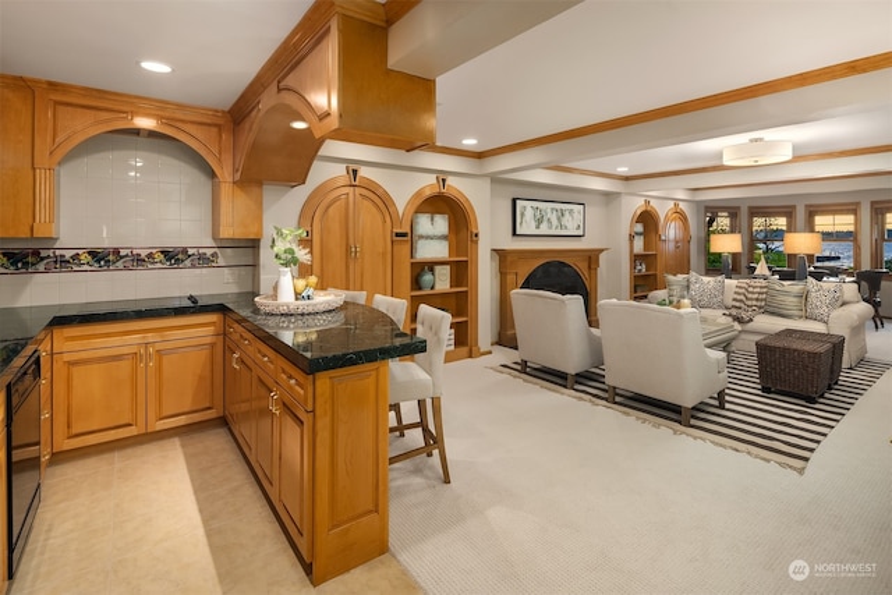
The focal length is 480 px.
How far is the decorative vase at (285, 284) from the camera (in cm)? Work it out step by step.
Opposite edges: (285, 267), (285, 302)
Real size: about 22.7 cm
Apparent size = 302 - 267 = 35 px
Distance = focal length * real size / apparent size = 480 * 22.7 / 35 = 311.3 cm
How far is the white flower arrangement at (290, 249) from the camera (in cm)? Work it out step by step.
Opposite edges: (290, 227), (290, 268)
Real size: about 27.2 cm
Apparent size = 268 - 227 = 41 px
Distance = focal length * real size / apparent size = 480 * 27.2 / 41 = 318.4 cm
